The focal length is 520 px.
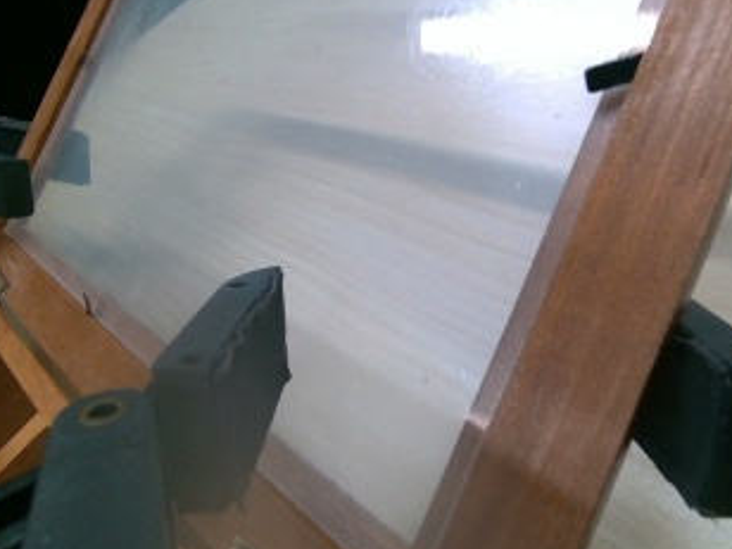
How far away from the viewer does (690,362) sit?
0.220 feet

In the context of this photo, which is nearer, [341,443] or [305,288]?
[341,443]

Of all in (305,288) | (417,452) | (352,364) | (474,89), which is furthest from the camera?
(474,89)

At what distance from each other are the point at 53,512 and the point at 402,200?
18.7 cm

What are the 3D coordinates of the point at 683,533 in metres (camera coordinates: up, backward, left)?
(-0.060, -0.115, -0.074)

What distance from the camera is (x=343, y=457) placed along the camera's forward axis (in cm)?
15.8

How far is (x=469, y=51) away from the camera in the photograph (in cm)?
27.5

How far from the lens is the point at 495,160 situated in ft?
0.71

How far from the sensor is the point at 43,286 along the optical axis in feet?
0.67

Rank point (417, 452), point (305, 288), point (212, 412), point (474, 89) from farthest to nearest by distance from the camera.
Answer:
point (474, 89)
point (305, 288)
point (417, 452)
point (212, 412)

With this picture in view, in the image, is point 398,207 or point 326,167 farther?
point 326,167

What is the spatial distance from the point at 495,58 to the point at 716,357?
233mm

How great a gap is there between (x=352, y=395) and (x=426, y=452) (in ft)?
0.11

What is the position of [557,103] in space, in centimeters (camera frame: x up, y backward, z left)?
(7.5, -22.2, -8.4)

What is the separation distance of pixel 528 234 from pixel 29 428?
16.1 centimetres

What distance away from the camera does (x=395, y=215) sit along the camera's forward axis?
0.716ft

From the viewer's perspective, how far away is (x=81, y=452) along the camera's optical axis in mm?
56

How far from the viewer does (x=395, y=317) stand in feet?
0.61

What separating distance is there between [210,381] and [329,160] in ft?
0.68

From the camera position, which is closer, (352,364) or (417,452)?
(417,452)

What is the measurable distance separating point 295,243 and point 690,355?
7.17 inches

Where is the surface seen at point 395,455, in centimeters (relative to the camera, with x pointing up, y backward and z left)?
(-5.3, -15.2, -0.9)

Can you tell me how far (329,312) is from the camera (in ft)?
0.65
